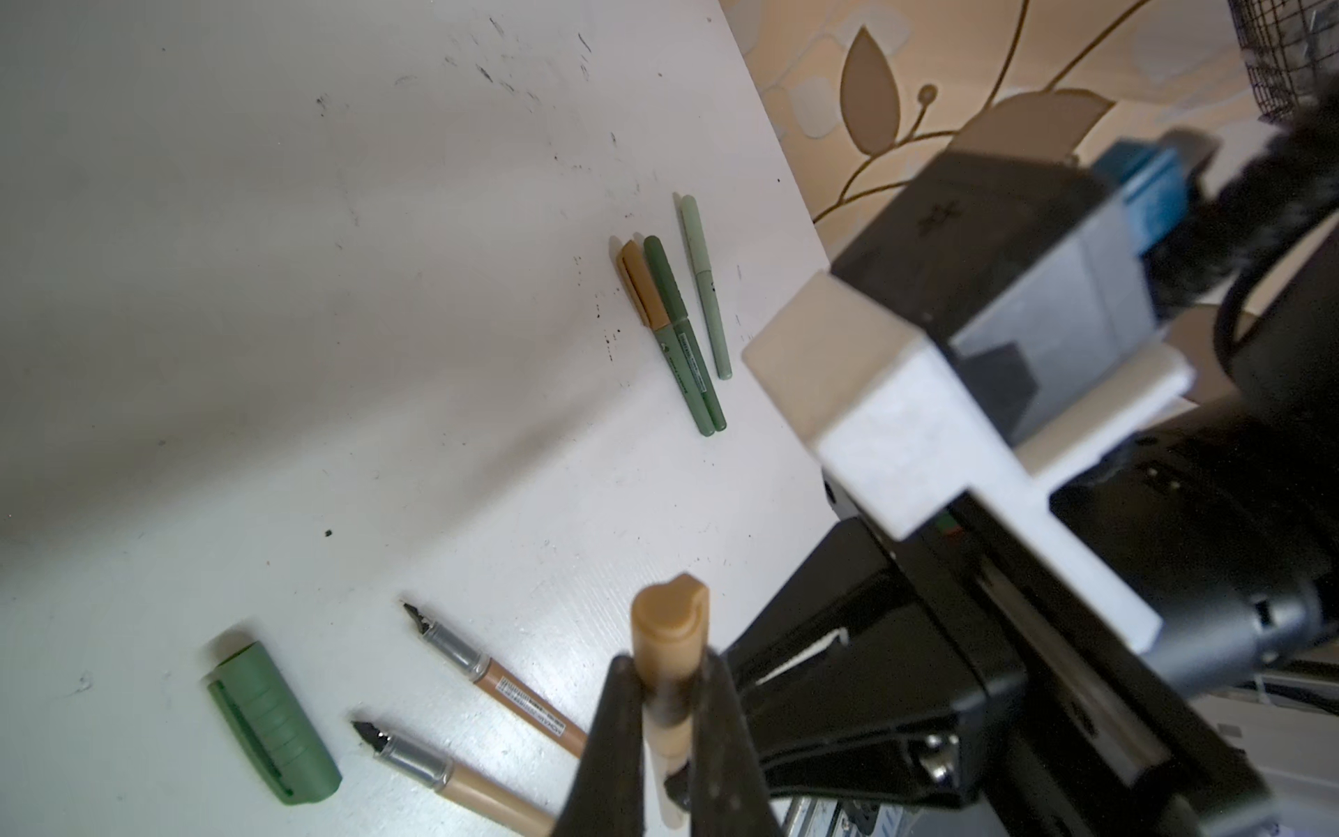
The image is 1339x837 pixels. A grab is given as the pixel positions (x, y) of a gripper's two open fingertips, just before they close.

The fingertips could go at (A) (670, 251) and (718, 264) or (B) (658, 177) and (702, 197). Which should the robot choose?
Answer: A

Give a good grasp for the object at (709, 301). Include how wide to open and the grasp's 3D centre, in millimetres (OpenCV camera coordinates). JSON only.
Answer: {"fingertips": [[676, 272], [718, 279]], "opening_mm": 48, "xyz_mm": [24, -104, 368]}

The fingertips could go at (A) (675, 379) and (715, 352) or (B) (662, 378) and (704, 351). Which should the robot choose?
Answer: B

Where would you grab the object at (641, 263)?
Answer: [[633, 336], [691, 306]]

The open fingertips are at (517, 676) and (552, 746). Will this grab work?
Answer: No

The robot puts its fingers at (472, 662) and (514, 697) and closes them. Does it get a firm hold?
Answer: No

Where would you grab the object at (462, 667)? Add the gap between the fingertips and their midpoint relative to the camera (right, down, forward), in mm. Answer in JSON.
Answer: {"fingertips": [[467, 721], [517, 644]], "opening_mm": 34, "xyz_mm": [-81, 114, 216]}

